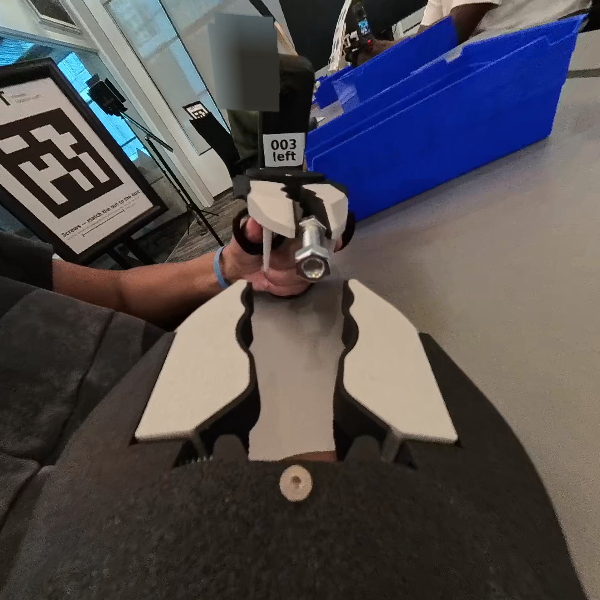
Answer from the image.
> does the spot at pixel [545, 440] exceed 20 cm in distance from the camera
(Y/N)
N
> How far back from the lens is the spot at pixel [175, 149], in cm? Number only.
434.1
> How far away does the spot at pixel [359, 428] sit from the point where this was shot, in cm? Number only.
7.0
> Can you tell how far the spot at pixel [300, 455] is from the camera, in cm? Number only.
17.3
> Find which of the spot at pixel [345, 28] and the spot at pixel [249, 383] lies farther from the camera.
spot at pixel [345, 28]
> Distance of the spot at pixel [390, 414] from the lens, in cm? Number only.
6.5
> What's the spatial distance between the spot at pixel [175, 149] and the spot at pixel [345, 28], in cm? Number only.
362.9
